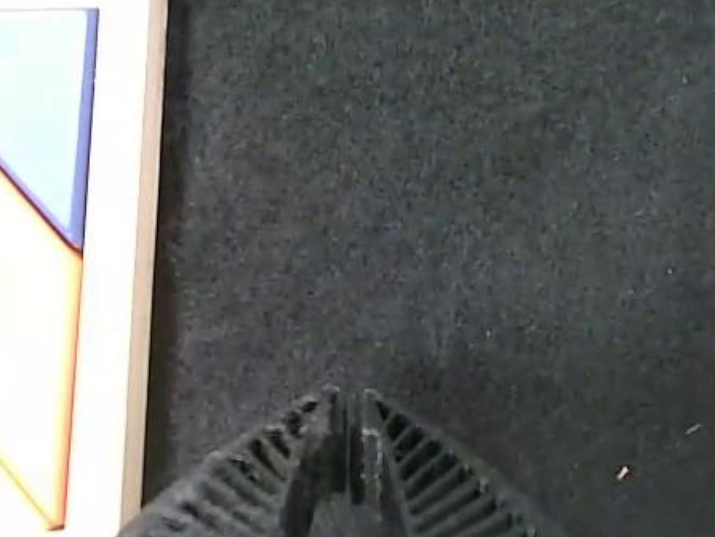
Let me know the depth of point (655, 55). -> About 14.7 cm
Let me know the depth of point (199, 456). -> About 14.7 cm
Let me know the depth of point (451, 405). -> About 14.3 cm
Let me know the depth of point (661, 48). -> About 14.7 cm
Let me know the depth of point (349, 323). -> About 14.7 cm
